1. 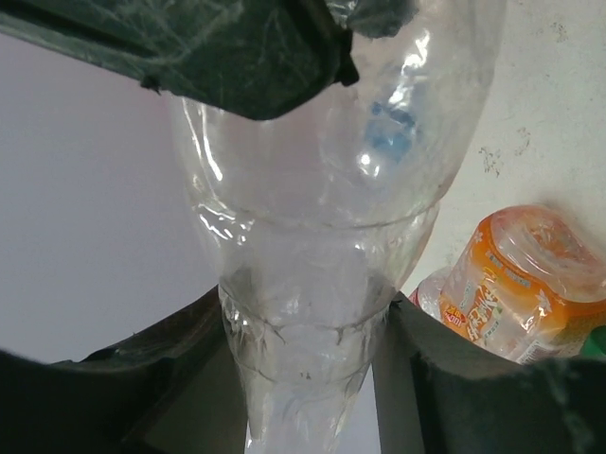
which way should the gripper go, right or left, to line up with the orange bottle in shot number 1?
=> right
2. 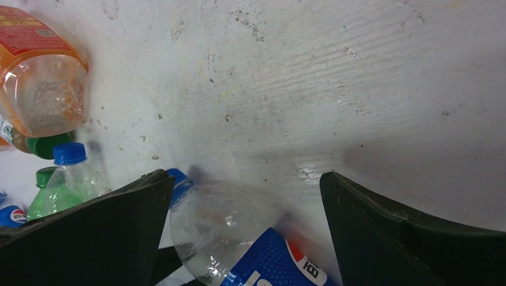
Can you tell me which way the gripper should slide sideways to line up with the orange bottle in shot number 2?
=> left
